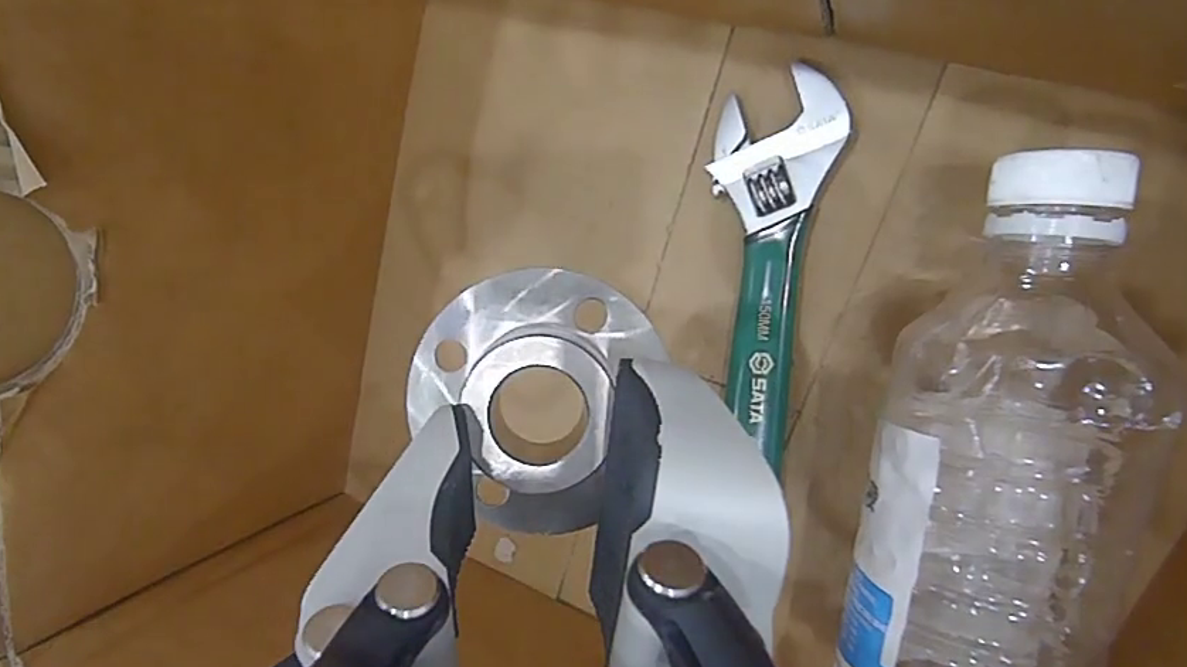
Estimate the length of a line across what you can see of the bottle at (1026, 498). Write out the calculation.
Real size ≈ 6.2 cm
Endpoints: (873, 454), (1142, 533)
Size in the image = sqrt((1142 - 873)^2 + (533 - 454)^2) = 280 px
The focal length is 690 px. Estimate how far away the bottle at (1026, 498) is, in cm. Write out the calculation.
Depth = focal length * real size / size in the image = 690 * 6.2 / 280 = 15.3 cm
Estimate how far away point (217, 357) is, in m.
0.233
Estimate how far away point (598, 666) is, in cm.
26.3
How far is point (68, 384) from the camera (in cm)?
19.1
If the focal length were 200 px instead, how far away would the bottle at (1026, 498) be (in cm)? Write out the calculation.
Depth = focal length * real size / size in the image = 200 * 6.2 / 280 = 4.4 cm
